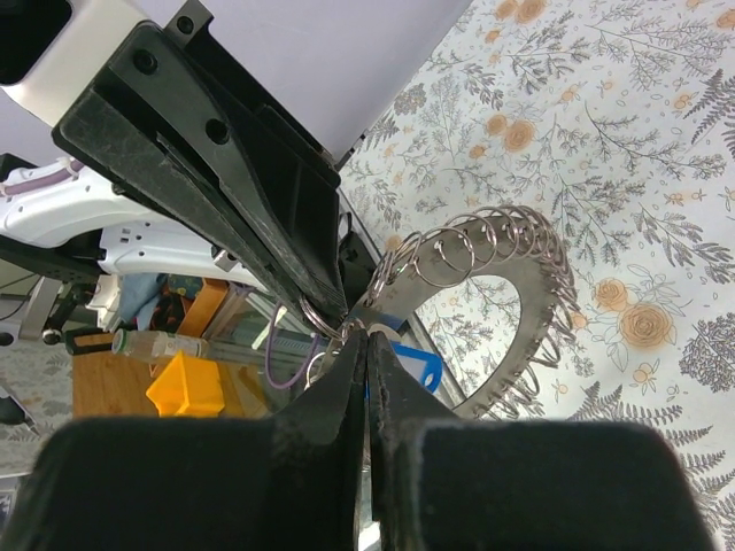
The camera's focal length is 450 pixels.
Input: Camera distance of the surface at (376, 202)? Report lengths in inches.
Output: 26.6
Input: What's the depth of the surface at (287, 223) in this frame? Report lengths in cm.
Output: 17.1
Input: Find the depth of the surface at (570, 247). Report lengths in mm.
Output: 448
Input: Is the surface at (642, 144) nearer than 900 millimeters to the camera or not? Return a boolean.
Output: True
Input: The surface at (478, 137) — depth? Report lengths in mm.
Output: 570
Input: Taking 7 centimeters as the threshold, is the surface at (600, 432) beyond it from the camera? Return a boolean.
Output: False
